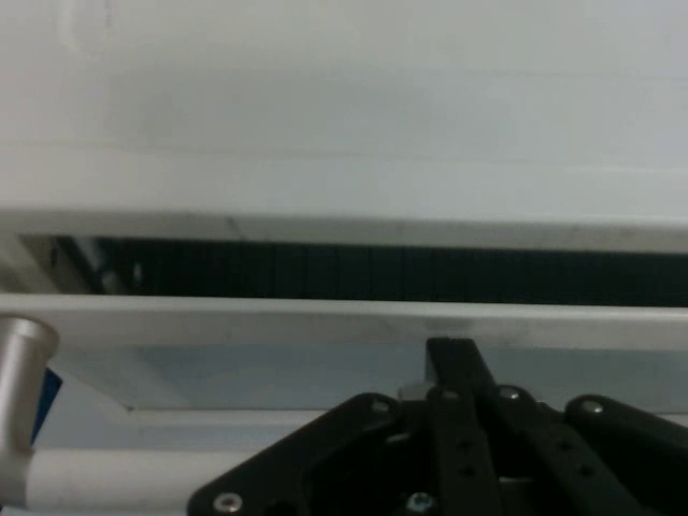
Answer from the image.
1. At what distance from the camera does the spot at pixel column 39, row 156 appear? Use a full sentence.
From the look of it, the spot at pixel column 39, row 156 is 181 millimetres from the camera.
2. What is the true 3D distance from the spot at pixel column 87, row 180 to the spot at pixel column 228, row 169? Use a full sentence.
The spot at pixel column 228, row 169 lies at a distance from the spot at pixel column 87, row 180 of about 38 millimetres.
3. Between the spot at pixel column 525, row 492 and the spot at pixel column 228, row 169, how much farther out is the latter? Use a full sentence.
The front-to-back separation from the spot at pixel column 525, row 492 back to the spot at pixel column 228, row 169 is 74 millimetres.
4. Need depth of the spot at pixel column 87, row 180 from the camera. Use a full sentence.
From the lens, the spot at pixel column 87, row 180 is about 179 millimetres away.
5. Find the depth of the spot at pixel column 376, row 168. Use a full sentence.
The image puts the spot at pixel column 376, row 168 at a depth of 188 millimetres.
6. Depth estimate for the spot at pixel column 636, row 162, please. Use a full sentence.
In this image, the depth of the spot at pixel column 636, row 162 is roughly 194 millimetres.
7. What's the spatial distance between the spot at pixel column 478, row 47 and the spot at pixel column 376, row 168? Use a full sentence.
The segment joining the spot at pixel column 478, row 47 and the spot at pixel column 376, row 168 has a length of 58 millimetres.
